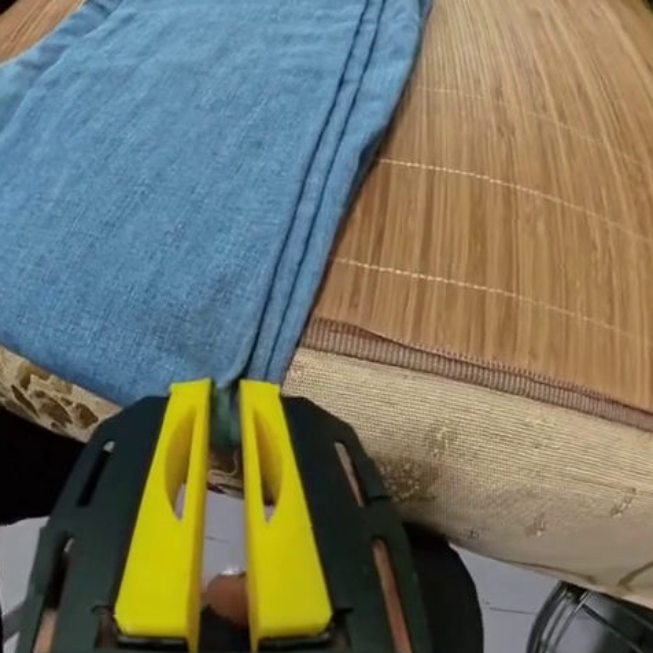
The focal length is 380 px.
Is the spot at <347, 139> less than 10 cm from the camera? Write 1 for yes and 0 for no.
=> 0
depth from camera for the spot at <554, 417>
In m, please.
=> 0.156
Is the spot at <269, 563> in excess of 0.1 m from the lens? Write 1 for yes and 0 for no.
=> 0
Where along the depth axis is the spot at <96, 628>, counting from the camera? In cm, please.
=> 4.1
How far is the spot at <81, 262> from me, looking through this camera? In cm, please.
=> 15.8
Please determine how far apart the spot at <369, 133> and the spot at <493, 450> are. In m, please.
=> 0.152
